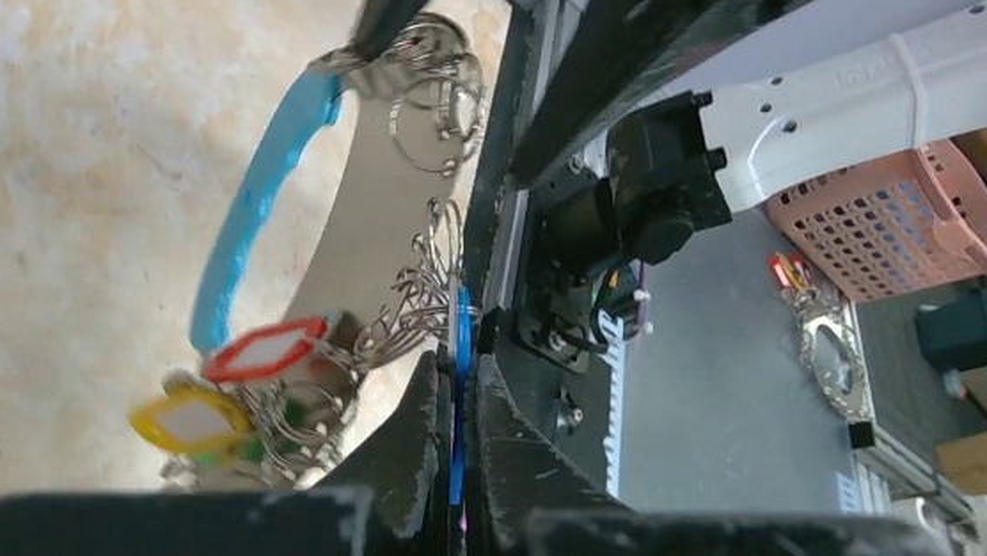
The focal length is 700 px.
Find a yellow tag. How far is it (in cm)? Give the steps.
Position in the image: (194, 420)
Endpoints: (190, 386), (190, 453)
Span in pixels = 453 - 386 = 67 px
Physical span ≈ 1.9 cm
Depth = focal length * physical span / span in pixels = 700 * 1.9 / 67 = 19.9 cm
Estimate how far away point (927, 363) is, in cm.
348.0
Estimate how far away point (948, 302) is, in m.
3.649
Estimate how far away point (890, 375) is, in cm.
305.2
